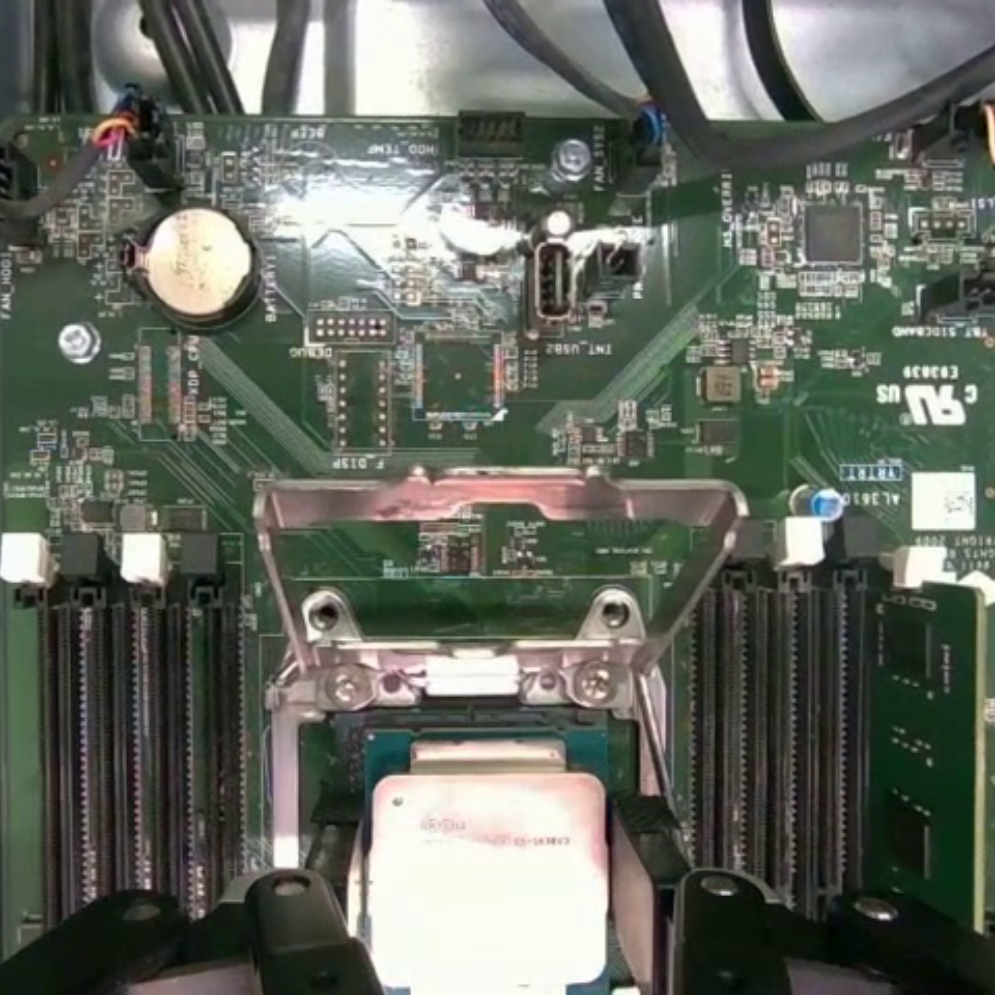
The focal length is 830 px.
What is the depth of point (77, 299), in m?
0.16
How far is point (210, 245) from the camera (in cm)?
15.3
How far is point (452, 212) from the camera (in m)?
0.16
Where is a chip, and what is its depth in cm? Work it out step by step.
Location: (836, 229)
Opposite edges: (805, 234), (861, 234)
Size in pixels = 861 - 805 = 56 px
Actual size ~ 1.1 cm
Depth = focal length * actual size / size in pixels = 830 * 1.1 / 56 = 16.3 cm
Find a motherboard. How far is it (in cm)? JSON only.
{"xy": [830, 363], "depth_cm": 16.3}
